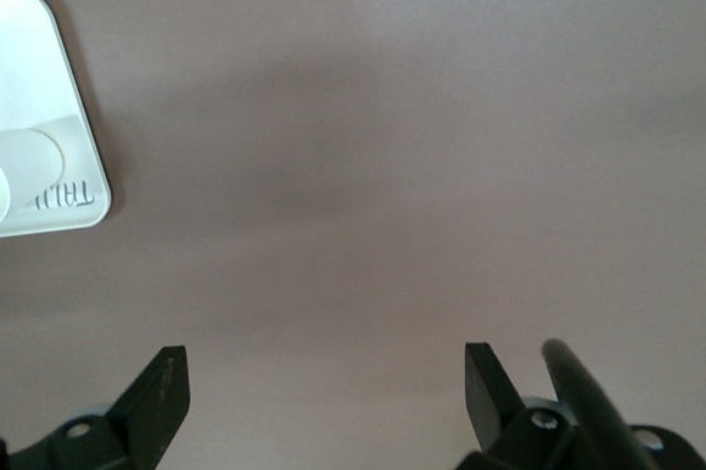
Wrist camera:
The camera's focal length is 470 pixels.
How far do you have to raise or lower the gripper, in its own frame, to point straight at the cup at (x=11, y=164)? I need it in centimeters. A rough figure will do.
up: 5cm

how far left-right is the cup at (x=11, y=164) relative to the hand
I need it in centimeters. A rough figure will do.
left: 26cm

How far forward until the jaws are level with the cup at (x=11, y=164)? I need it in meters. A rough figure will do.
0.22m

